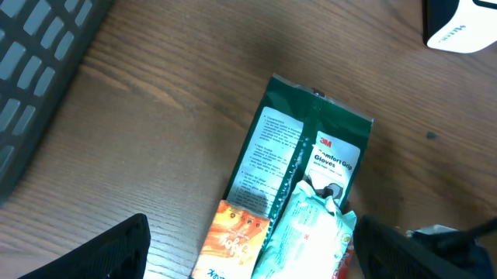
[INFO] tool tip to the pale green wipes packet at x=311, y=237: 176mm
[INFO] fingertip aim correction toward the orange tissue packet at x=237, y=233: 12mm to the left, 109mm down
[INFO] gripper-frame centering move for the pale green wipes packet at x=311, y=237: 61mm to the right, 123mm down
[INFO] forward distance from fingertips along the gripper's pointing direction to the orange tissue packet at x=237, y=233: 101mm
